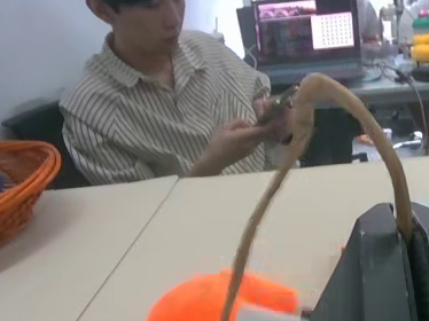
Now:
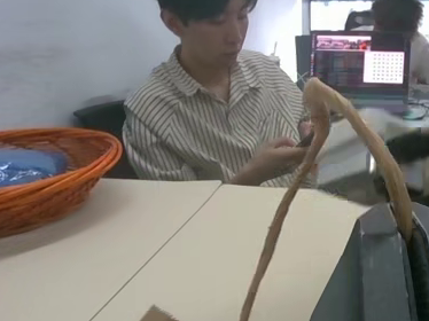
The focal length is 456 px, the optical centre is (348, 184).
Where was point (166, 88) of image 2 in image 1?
[104, 82]
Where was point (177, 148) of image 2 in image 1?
[126, 145]
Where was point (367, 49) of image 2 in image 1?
[313, 14]
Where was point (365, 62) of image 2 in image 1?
[312, 28]
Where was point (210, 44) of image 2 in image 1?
[143, 28]
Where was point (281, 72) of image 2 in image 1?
[226, 49]
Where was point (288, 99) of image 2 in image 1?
[238, 76]
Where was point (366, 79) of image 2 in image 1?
[316, 46]
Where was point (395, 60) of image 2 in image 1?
[343, 21]
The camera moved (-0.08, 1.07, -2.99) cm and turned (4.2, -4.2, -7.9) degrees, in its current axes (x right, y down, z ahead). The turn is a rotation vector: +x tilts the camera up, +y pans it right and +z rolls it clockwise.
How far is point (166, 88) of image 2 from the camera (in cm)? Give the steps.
Match in image 1: (104, 82)
Lens distortion: small
With the camera's turn undone = (104, 82) rotated by (-4.2, 4.2, 7.9) degrees = (162, 91)
Disparity in x = 162 - 166 = -4 px, too small to triangulate
Depth ≈ 91.6 cm
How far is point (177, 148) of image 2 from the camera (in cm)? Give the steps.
Match in image 1: (126, 145)
Lens distortion: small
With the camera's turn undone = (126, 145) rotated by (-4.2, 4.2, 7.9) degrees = (172, 152)
Disparity in x = 172 - 177 = -5 px, too small to triangulate
Depth ≈ 91.9 cm
